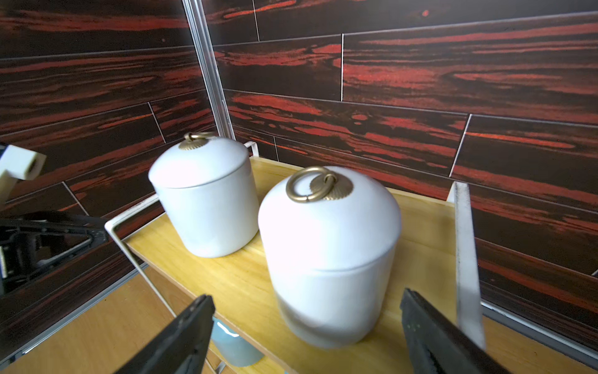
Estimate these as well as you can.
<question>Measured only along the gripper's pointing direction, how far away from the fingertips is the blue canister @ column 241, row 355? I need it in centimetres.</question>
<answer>7.7 centimetres along the approach axis.</answer>
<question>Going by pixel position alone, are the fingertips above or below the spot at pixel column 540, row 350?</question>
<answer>The fingertips appear above the spot at pixel column 540, row 350 in the photo.</answer>
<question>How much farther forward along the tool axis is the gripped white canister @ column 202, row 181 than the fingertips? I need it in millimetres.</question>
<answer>Something like 69 millimetres.</answer>
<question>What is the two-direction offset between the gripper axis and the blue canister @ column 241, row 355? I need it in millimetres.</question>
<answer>The gripper should go 75 millimetres left and 196 millimetres down.</answer>
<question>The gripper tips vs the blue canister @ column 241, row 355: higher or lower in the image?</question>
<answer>The gripper tips are higher in the image.</answer>
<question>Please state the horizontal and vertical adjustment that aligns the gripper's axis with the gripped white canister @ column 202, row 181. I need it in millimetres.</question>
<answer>It's 71 millimetres left and 25 millimetres up.</answer>
